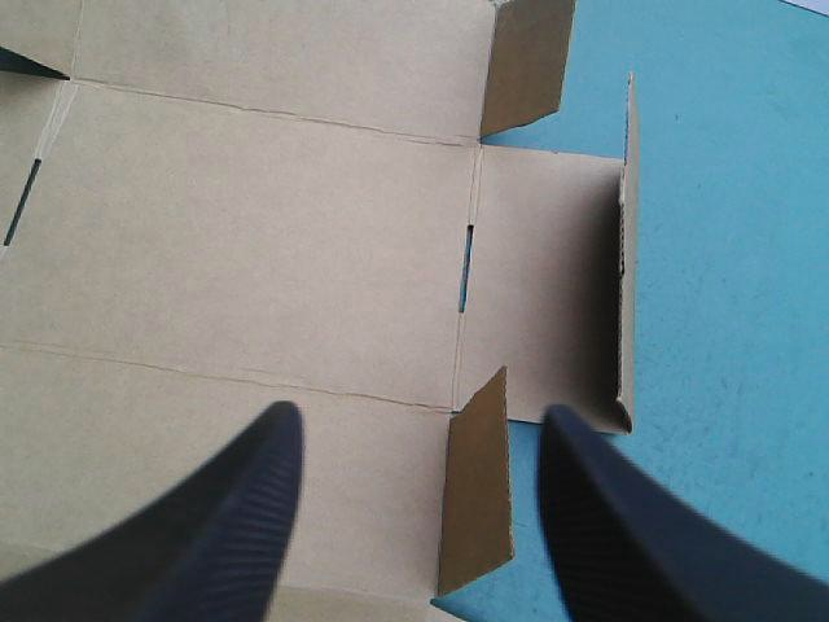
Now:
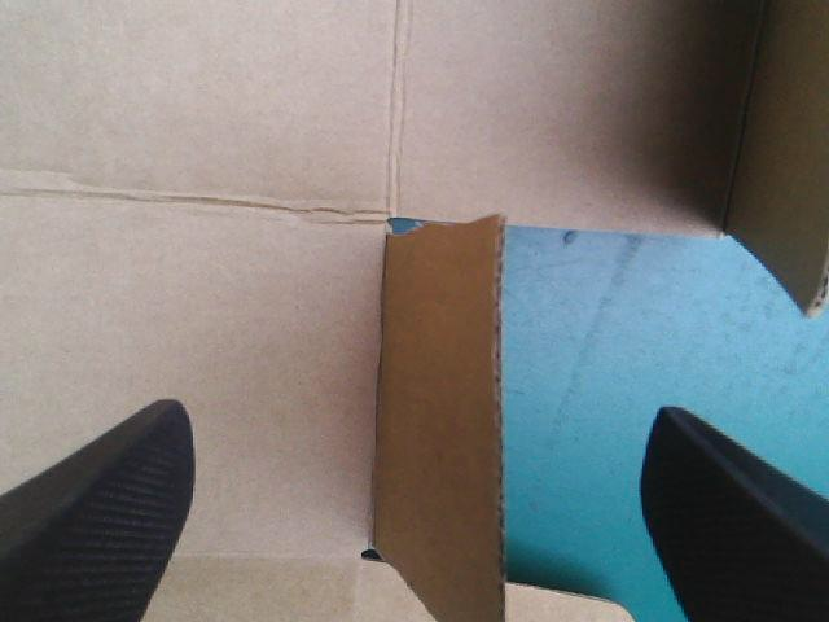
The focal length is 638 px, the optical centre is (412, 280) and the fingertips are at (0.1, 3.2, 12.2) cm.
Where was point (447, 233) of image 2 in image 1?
[480, 397]
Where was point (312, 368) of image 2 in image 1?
[408, 486]
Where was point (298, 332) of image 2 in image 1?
[402, 466]
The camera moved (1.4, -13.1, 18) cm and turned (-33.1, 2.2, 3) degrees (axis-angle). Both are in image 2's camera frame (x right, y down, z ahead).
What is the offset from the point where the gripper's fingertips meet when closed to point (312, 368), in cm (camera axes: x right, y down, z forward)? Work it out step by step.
Match in image 1: (408, 486)
Lens distortion: small
With the camera's turn undone = (408, 486) rotated by (33.1, -2.2, -3) degrees = (384, 107)
Disparity in y = 107 − 368 = -261 px
Pixels from centre = 107 − 280 = -173 px
Depth = (focal length × move down − pixels from centre × move ahead) ÷ disparity = (638 × (-13.1) − (-173) × 18) ÷ (-261) = (-8357.8 − (-3114)) ÷ (-261) = -5243.8 ÷ (-261) = 20.1 cm
Right of the camera = (x − centre x) × depth ÷ focal length = (312 − 412) × 20.1 ÷ 638 = -3.2 cm
Down from the camera = (y − centre y) × depth ÷ focal length = (368 − 280) × 20.1 ÷ 638 = 2.8 cm
Offset = (right, down, depth) − fingertips = (-3.2, 2.8, 20.1) − (0.1, 3.2, 12.2) = (-3.3, -0.4, 7.9) cm
Between the fingers? no
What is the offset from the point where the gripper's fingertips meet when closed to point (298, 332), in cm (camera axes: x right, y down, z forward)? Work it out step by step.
Match in image 1: (402, 466)
Lens distortion: small
With the camera's turn undone = (402, 466) rotated by (33.1, -2.2, -3) degrees = (377, 88)
Disparity in y = 88 − 332 = -244 px
Pixels from centre = 88 − 280 = -192 px
Depth = (focal length × move down − pixels from centre × move ahead) ÷ disparity = (638 × (-13.1) − (-192) × 18) ÷ (-244) = (-8357.8 − (-3456)) ÷ (-244) = -4901.8 ÷ (-244) = 20.1 cm
Right of the camera = (x − centre x) × depth ÷ focal length = (298 − 412) × 20.1 ÷ 638 = -3.6 cm
Down from the camera = (y − centre y) × depth ÷ focal length = (332 − 280) × 20.1 ÷ 638 = 1.6 cm
Offset = (right, down, depth) − fingertips = (-3.6, 1.6, 20.1) − (0.1, 3.2, 12.2) = (-3.7, -1.6, 7.9) cm
Between the fingers? no
